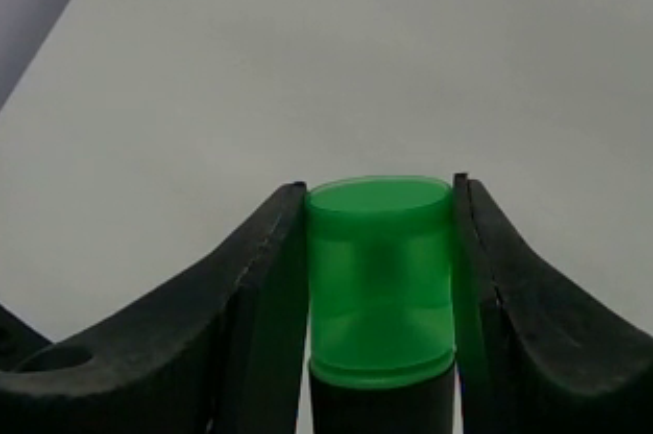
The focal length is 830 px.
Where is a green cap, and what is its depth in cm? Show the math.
Location: (380, 232)
Endpoints: (380, 178), (386, 386)
Apparent span = √((386 − 380)² + (386 − 178)²) = 208 px
True span ≈ 3.6 cm
Distance from the camera = focal length × true span ÷ apparent span = 830 × 3.6 ÷ 208 = 14.4 cm
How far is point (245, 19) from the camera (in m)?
0.50
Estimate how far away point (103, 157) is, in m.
0.50
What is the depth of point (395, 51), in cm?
44.4
